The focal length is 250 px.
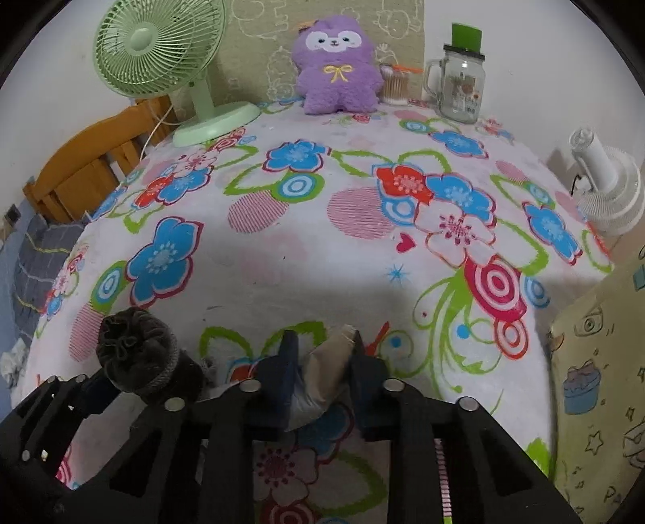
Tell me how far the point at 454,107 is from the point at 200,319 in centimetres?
45.3

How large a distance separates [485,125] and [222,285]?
1.597ft

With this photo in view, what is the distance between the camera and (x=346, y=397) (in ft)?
0.365

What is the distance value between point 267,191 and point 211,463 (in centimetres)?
21.0

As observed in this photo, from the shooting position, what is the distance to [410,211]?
0.182m

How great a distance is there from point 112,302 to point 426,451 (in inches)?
9.17

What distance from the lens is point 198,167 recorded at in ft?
0.880

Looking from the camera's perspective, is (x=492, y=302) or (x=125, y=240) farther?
(x=125, y=240)

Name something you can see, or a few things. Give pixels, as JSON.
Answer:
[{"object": "white fan", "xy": [605, 190]}]

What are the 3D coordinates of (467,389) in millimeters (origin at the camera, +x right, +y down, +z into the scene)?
(77, 59, 104)

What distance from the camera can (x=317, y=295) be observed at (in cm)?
14.6

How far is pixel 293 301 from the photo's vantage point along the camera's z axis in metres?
0.145

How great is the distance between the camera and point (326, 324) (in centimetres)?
13.5

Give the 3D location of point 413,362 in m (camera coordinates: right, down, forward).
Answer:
(0.048, 0.045, 0.118)

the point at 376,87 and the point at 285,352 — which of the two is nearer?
the point at 285,352

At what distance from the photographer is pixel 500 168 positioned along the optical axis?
0.225 m

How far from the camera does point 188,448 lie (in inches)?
2.07

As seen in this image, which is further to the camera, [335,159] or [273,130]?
[273,130]
